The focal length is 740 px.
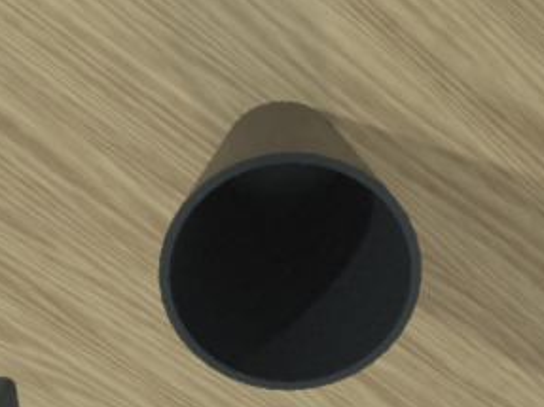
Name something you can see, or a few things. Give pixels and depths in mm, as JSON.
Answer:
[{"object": "cup", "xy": [289, 256], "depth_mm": 289}]

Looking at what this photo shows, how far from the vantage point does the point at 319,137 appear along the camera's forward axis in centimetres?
22.9

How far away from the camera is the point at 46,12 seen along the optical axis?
0.963 feet

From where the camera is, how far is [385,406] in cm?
36.1

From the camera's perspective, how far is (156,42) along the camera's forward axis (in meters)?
0.298

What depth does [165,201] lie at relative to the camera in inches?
12.69

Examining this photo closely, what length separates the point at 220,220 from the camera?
11.14 inches

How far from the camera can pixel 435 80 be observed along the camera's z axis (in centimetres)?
30.4

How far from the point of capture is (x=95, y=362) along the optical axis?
350mm
